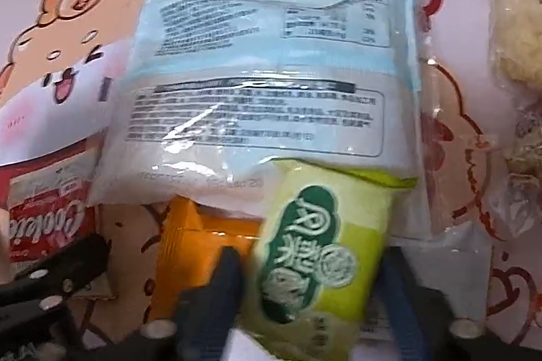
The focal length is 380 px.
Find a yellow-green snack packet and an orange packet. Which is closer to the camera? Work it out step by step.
Yellow-green snack packet: pixel (321, 238), depth ≈ 11.4 cm
Orange packet: pixel (193, 235), depth ≈ 14.2 cm
Compare the depths: 11.4 < 14.2
Closer to the camera: yellow-green snack packet
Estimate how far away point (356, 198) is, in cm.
11.7
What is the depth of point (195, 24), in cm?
15.6
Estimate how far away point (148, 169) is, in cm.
13.7
